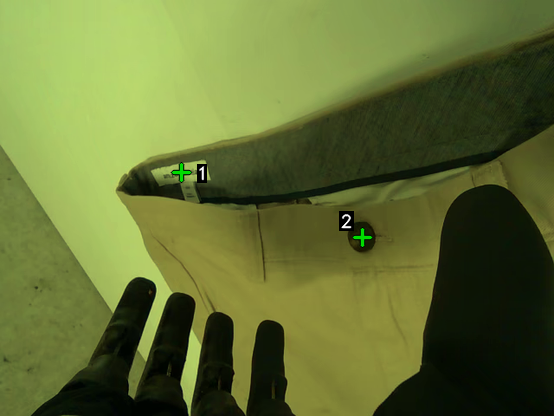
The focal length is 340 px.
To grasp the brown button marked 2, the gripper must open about 1.7 cm.
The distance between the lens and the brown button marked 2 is 21.8 cm.
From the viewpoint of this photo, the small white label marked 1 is 29.4 cm away.
